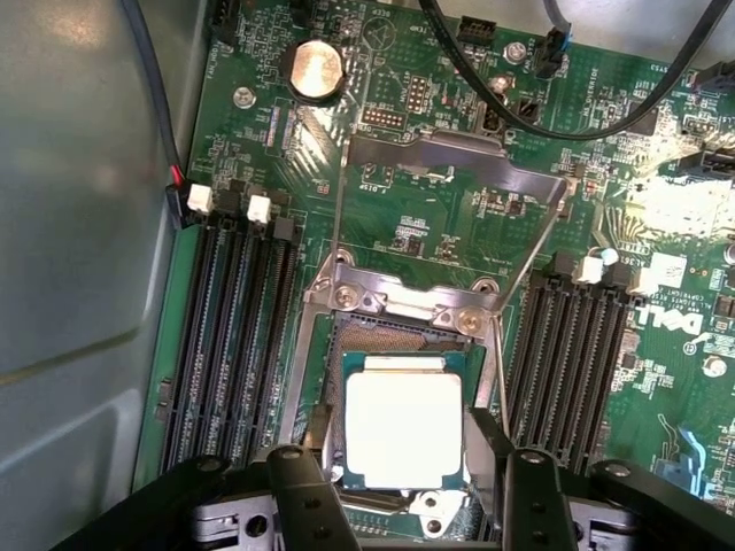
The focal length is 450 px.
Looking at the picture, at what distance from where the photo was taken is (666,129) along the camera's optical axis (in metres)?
0.17

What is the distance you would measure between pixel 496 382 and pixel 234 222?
0.11m

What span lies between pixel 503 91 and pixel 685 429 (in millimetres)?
144

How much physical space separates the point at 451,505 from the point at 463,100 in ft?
0.50

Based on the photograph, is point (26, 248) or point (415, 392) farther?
point (415, 392)

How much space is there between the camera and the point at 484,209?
16.8cm

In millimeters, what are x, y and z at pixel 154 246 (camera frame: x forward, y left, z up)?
(160, 76, 12)

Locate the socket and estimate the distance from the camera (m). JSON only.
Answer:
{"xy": [384, 338], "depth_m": 0.166}

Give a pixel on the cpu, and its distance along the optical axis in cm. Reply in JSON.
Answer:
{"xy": [405, 427], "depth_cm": 15.6}

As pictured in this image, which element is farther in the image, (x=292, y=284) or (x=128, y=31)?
(x=292, y=284)

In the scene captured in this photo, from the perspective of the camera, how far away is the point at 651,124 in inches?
6.53

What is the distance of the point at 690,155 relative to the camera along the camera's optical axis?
6.37 inches

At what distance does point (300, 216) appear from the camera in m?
0.17

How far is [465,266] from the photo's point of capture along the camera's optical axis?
16.9 centimetres

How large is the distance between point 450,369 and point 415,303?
0.03 metres

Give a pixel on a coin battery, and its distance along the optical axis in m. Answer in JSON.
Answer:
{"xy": [315, 68], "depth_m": 0.161}

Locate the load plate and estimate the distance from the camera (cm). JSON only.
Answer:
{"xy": [453, 161], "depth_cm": 11.6}

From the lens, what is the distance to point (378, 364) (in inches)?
6.31

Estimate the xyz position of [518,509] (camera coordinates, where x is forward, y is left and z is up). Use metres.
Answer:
(0.078, -0.026, -0.040)

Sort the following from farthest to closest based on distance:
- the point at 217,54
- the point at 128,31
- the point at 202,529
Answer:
the point at 217,54 → the point at 128,31 → the point at 202,529

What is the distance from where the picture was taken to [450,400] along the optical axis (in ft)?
0.51
